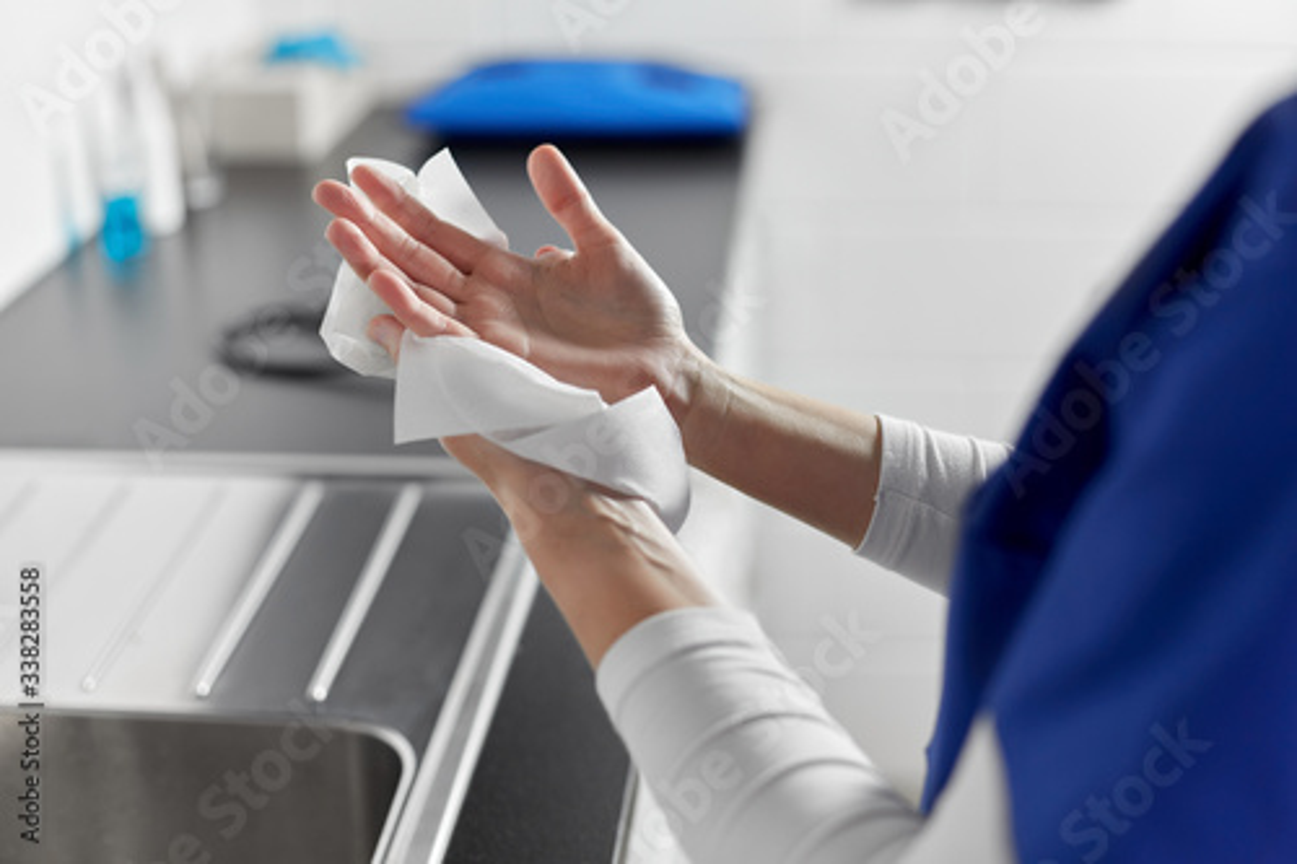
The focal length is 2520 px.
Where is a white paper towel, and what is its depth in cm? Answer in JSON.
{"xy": [507, 380], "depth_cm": 120.2}
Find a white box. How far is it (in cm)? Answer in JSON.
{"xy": [284, 110], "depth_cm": 220.0}
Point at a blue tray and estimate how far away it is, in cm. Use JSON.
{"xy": [582, 102], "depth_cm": 224.9}
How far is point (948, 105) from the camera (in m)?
2.40
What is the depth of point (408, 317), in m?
1.24
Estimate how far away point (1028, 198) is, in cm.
243.9
